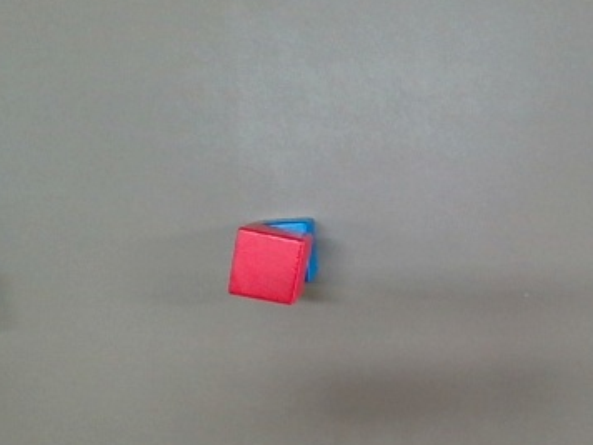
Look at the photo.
I need the width of the red block. [mm]
That'd be about 53 mm.
